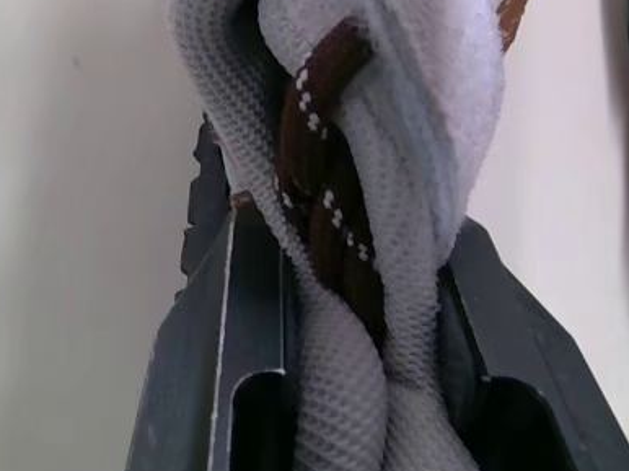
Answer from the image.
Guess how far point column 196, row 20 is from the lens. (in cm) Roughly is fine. 6 cm
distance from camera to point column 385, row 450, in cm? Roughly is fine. 6 cm
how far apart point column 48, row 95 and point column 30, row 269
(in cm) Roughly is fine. 4 cm
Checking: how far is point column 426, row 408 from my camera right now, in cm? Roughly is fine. 7 cm
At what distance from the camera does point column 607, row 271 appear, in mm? 142 mm
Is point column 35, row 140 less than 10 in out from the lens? Yes
